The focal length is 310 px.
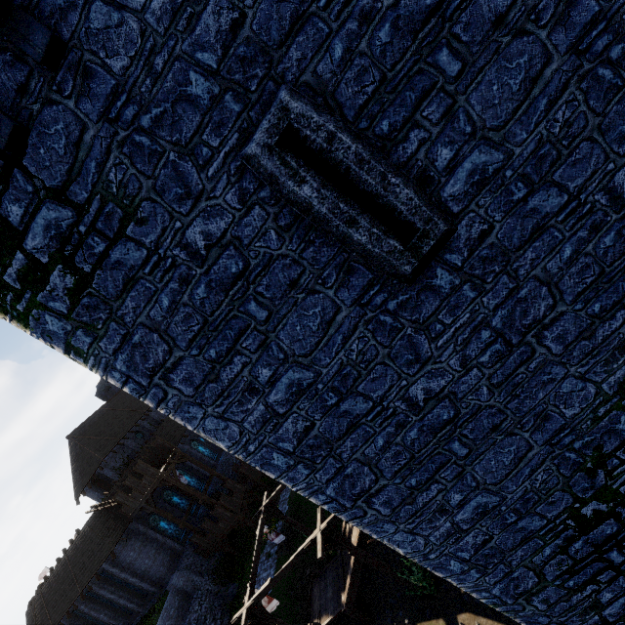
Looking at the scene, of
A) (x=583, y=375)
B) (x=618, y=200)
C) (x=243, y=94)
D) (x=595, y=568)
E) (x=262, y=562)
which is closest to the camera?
(x=243, y=94)

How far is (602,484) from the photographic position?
4.83m

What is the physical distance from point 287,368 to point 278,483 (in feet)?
115

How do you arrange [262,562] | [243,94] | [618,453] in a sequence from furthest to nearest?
[262,562], [618,453], [243,94]

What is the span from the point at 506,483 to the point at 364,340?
129 inches

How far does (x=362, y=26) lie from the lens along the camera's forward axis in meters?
3.25

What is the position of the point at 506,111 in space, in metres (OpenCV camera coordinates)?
(2.15, -2.22, 3.46)

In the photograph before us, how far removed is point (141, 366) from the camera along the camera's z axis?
430 cm

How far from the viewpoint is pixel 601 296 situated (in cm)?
402

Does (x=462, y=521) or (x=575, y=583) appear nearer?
(x=462, y=521)

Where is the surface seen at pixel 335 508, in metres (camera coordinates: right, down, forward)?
(0.37, 3.19, 5.09)

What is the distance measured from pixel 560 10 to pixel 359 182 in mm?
2618

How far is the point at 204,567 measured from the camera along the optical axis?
96.1 feet

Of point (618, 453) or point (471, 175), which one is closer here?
point (471, 175)

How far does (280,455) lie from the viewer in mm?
4695

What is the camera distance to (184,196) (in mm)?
3707

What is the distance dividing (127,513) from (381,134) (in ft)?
121

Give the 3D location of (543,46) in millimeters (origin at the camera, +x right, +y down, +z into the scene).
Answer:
(2434, -2804, 3293)

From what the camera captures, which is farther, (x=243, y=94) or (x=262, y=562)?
(x=262, y=562)

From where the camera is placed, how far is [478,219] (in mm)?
3768

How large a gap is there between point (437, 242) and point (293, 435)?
10.8ft

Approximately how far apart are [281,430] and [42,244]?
154 inches

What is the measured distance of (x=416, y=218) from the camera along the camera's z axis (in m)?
3.54
